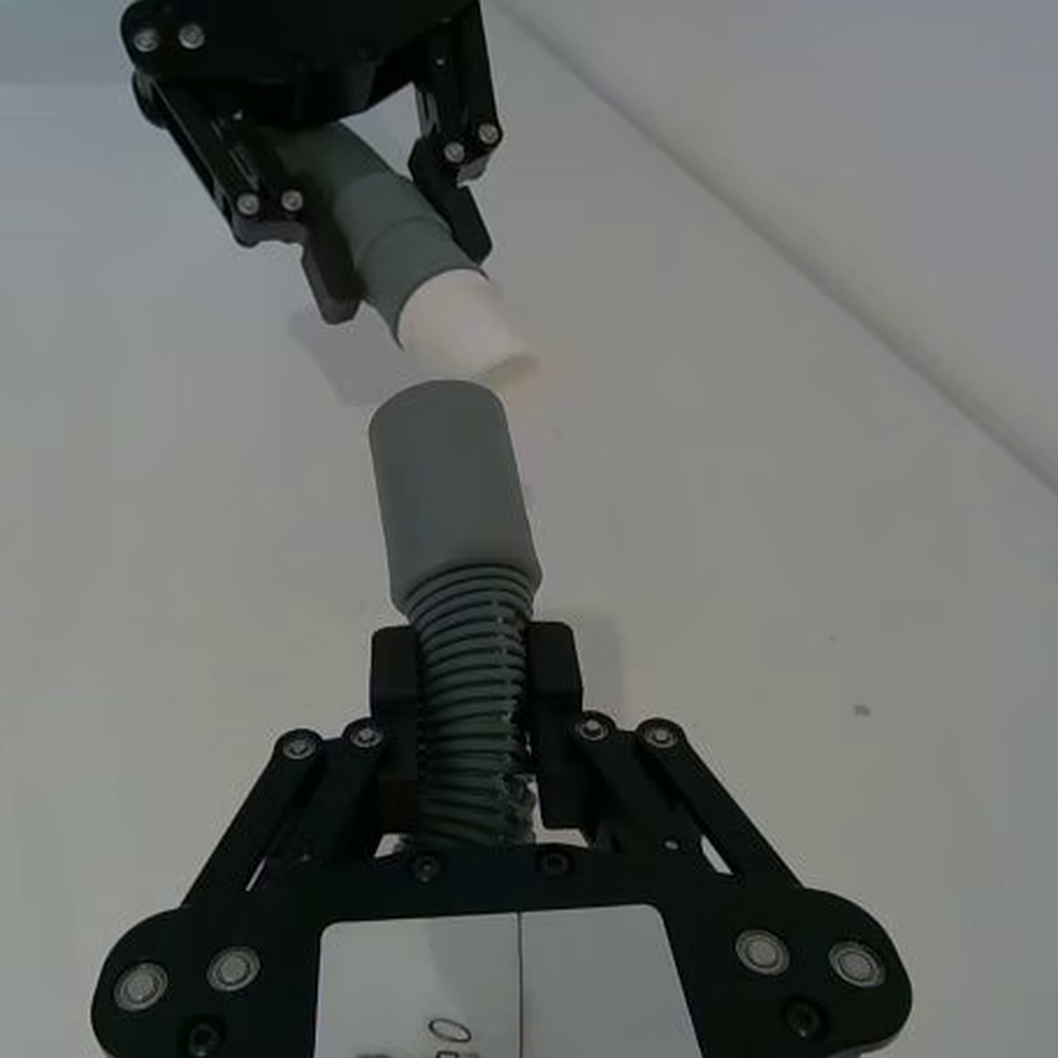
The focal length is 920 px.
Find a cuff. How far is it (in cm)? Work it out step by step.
Pixel: (446, 502)
Opposite edges: (379, 505), (518, 479)
Apparent size = √((518 − 379)² + (505 − 479)²) = 141 px
Physical size ≈ 2.8 cm
Depth = focal length × physical size ÷ apparent size = 920 × 2.8 ÷ 141 = 18.3 cm
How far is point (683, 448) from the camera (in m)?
0.365
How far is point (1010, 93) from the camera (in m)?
0.341
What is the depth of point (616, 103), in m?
0.520
